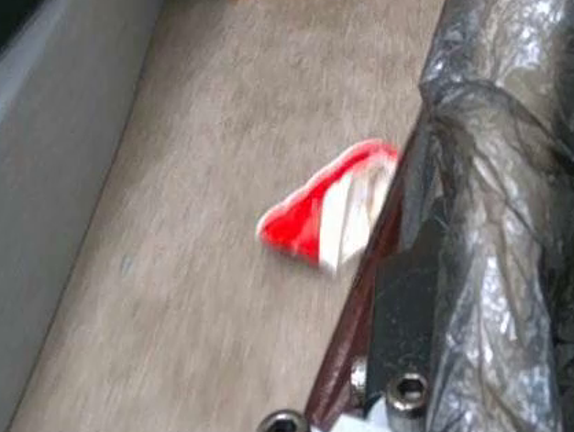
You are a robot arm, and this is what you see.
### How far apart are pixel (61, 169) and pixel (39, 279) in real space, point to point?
It comes to 0.088 meters.

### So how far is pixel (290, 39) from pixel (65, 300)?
I'd say 0.406 meters.

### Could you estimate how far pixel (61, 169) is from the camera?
0.703 meters from the camera.

